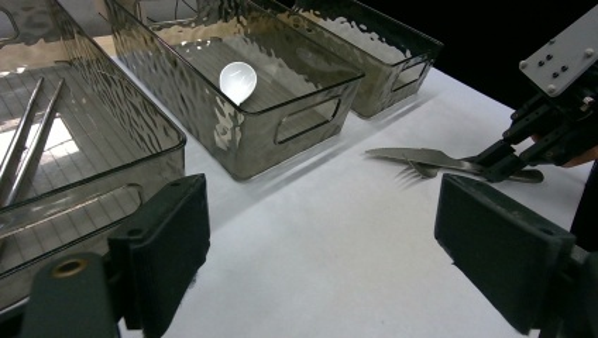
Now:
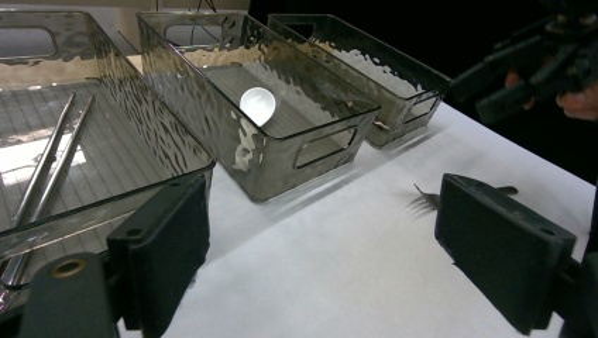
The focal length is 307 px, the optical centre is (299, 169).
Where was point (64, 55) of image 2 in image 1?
[26, 38]
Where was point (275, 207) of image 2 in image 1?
[259, 185]
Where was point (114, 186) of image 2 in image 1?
[89, 171]
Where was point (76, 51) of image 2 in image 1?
[40, 33]
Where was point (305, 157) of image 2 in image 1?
[289, 131]
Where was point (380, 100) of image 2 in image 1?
[364, 68]
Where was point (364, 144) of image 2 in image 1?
[350, 115]
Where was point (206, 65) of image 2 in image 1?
[184, 41]
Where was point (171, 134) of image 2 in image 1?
[142, 115]
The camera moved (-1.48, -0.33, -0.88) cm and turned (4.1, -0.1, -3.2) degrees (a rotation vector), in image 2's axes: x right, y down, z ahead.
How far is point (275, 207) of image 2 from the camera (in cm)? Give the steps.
Same point in image 1: (259, 185)
Lens distortion: small
Corrected for the turn = (259, 185) rotated by (-4.1, 0.1, 3.2) degrees = (258, 205)
Parallax in x = 258 - 275 = -17 px
Pixels from centre = 258 - 299 = -41 px
Depth = (focal length · move right - pixels from centre · move ahead) / parallax = (307 · (-1.48) - (-41) · (-0.88)) / (-17) = (-454.36 - 36.08) / (-17) = -490.44 / (-17) = 28.8 cm
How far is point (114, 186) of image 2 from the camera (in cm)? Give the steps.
Same point in image 1: (89, 171)
Lens distortion: small
Corrected for the turn = (89, 171) rotated by (-4.1, 0.1, 3.2) degrees = (89, 181)
Parallax in x = 89 - 114 = -25 px
Pixels from centre = 89 - 299 = -210 px
Depth = (focal length · move right - pixels from centre · move ahead) / parallax = (307 · (-1.48) - (-210) · (-0.88)) / (-25) = (-454.36 - 184.8) / (-25) = -639.16 / (-25) = 25.6 cm
